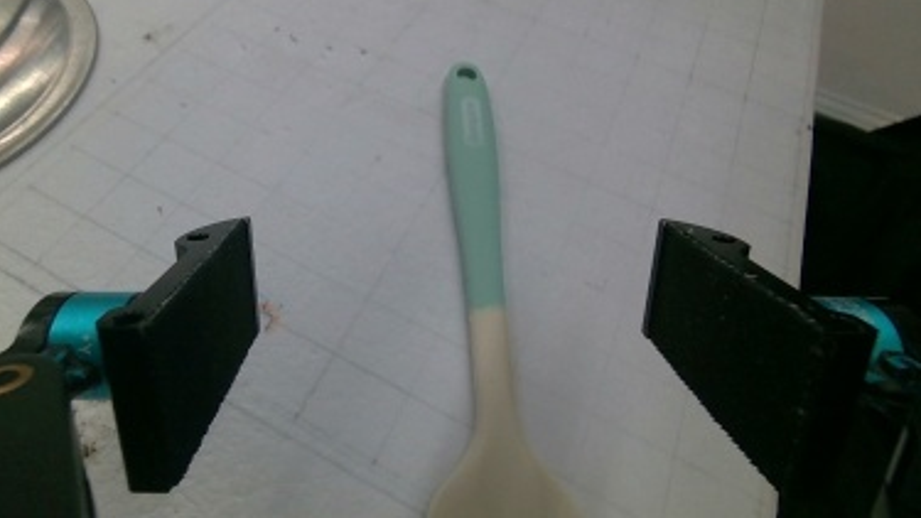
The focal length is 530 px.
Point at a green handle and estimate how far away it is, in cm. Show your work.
Position in the image: (470, 146)
Endpoints: (450, 189), (496, 184)
Size in the image = √((496 − 450)² + (189 − 184)²) = 46 px
Physical size ≈ 1.6 cm
Depth = focal length × physical size / size in the image = 530 × 1.6 / 46 = 18.4 cm
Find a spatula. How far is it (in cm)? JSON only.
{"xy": [499, 484], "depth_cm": 13.4}
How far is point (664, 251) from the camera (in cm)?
9.5
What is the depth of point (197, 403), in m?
0.08
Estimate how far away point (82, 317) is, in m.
0.07
